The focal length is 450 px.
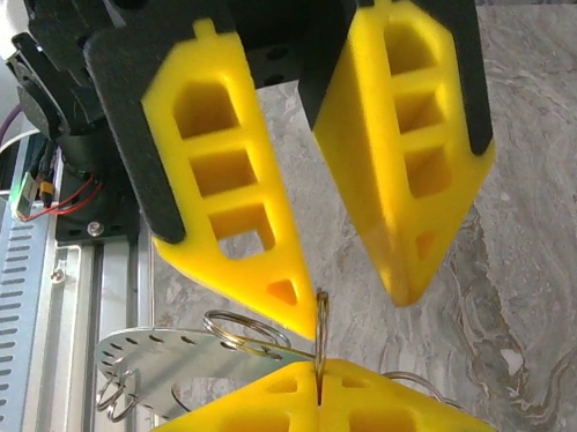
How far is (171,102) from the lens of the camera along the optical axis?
8.2 centimetres

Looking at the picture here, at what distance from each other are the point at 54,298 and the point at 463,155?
14.92 inches

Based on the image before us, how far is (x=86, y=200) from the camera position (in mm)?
424

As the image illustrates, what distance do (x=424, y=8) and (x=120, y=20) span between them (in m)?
0.06

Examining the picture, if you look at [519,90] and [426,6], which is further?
[519,90]

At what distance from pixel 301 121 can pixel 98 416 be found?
0.35 m

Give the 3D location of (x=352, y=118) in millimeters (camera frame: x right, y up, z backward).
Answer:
(15, 22, -103)

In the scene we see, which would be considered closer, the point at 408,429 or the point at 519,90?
the point at 408,429

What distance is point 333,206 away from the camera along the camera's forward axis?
45.1 cm

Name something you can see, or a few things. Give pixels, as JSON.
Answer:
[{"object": "keyring", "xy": [320, 328]}]

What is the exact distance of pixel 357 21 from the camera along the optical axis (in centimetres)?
8.8

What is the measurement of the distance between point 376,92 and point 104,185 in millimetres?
395

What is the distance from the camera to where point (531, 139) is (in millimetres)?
522

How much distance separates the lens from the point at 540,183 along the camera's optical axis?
1.588ft

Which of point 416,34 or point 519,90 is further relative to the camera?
point 519,90

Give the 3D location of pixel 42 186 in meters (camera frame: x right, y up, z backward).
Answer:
(-0.233, 0.028, -0.439)

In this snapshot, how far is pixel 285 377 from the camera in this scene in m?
0.08

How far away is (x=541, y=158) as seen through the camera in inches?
19.87
